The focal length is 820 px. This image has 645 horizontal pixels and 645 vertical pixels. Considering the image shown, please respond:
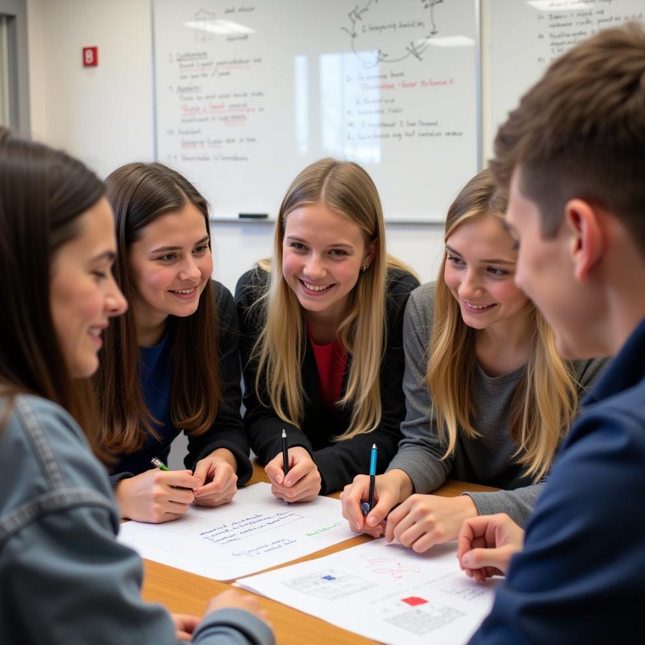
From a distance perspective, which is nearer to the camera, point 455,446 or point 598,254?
point 598,254

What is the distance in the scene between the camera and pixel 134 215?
172 cm

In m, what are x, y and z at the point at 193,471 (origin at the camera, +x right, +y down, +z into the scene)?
(-0.27, 0.31, 1.69)

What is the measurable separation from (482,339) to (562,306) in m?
0.95

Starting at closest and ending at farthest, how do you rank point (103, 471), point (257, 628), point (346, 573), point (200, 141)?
1. point (103, 471)
2. point (257, 628)
3. point (346, 573)
4. point (200, 141)

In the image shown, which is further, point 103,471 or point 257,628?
point 257,628

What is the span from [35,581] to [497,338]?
126cm

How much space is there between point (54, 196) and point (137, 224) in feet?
3.05

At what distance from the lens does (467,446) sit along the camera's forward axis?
68.6 inches

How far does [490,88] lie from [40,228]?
299 cm

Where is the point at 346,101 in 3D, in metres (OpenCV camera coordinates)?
(0.11, -1.03, 3.81)

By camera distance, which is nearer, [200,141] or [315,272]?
[315,272]

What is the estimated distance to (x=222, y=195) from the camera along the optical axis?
4.22 m

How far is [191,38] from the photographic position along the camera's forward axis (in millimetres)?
4197

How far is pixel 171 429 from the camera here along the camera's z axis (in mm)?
1877

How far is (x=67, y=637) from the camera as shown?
2.21ft

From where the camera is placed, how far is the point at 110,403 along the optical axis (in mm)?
1700

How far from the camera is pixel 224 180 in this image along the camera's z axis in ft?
13.8

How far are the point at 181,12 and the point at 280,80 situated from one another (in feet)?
2.28

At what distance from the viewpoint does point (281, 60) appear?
156 inches

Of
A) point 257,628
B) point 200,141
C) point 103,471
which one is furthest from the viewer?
point 200,141

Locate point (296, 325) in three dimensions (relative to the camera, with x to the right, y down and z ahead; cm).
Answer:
(-6, 1, 202)

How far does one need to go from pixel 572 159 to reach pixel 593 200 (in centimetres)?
4
